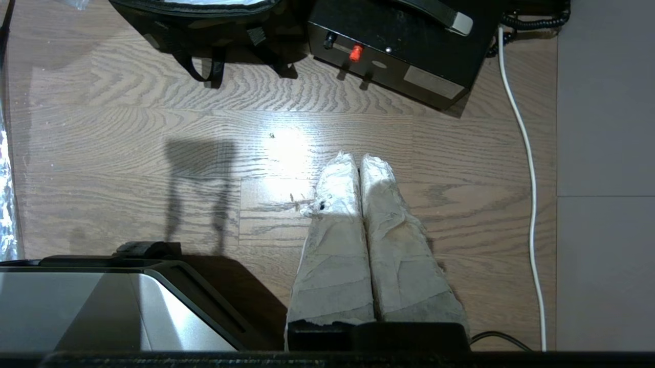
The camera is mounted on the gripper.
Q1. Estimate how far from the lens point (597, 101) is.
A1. 54 cm.

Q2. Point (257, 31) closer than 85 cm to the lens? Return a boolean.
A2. True

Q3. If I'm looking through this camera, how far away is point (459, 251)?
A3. 62 cm.

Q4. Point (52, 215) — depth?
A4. 65 cm.

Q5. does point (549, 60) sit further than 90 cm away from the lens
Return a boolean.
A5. False

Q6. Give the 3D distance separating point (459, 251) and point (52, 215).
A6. 80 cm.

